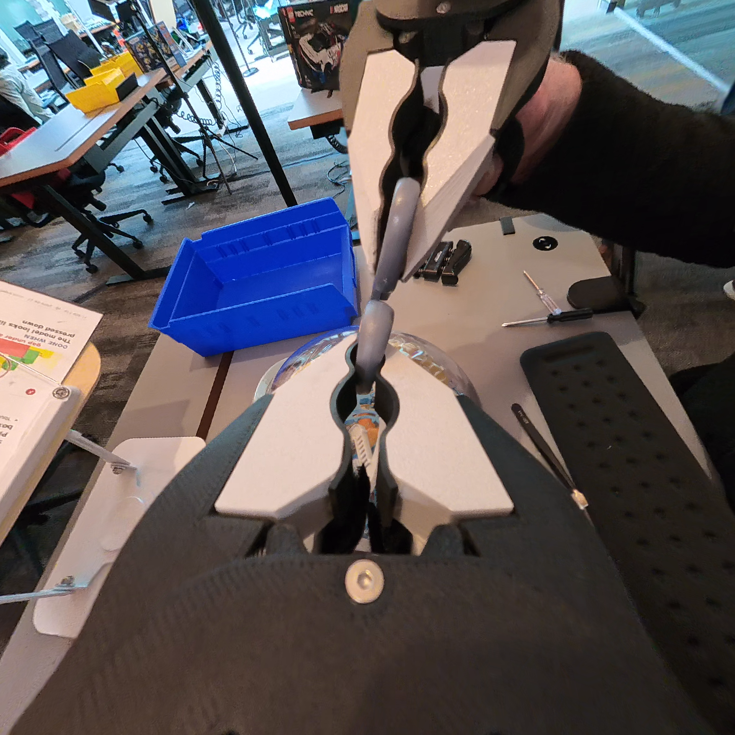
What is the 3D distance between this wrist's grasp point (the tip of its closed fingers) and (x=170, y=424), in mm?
450

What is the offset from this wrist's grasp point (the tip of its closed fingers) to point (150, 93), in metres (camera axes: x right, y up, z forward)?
(-1.400, 1.753, 1.839)

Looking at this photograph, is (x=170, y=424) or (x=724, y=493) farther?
(x=170, y=424)

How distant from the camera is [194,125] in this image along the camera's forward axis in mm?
3090

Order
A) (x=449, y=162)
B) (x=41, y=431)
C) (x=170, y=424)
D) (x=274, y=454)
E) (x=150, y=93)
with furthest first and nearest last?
(x=150, y=93), (x=170, y=424), (x=41, y=431), (x=449, y=162), (x=274, y=454)

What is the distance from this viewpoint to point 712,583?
0.779ft

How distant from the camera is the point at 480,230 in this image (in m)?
0.540

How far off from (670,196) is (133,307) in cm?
253.3

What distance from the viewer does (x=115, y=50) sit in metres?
2.126

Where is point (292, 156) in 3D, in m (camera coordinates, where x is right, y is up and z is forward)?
(-0.653, 1.831, 2.675)

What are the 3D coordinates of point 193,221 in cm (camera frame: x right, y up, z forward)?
(-138.8, 117.0, 246.5)

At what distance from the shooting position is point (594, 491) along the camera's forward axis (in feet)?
0.955

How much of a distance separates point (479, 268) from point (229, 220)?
241.2cm

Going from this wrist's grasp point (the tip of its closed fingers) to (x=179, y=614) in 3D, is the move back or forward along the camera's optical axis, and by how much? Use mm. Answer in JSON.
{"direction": "back", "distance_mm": 106}

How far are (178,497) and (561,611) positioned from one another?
7.3cm

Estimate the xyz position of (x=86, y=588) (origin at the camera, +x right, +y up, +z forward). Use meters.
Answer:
(-0.328, -0.258, 0.360)

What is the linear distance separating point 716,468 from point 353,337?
388mm

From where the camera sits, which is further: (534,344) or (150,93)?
(150,93)

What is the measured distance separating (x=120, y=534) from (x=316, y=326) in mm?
366

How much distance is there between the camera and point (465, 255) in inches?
19.39

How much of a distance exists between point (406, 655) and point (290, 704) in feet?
0.051

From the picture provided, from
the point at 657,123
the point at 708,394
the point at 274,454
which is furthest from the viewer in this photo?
the point at 708,394

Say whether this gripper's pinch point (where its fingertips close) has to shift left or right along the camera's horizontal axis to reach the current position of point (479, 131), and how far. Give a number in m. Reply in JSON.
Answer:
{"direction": "right", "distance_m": 0.045}

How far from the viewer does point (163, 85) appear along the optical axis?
2.152 m

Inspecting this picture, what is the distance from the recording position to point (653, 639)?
0.236 m

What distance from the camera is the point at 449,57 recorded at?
0.144 meters

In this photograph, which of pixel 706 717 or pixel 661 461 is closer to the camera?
pixel 706 717
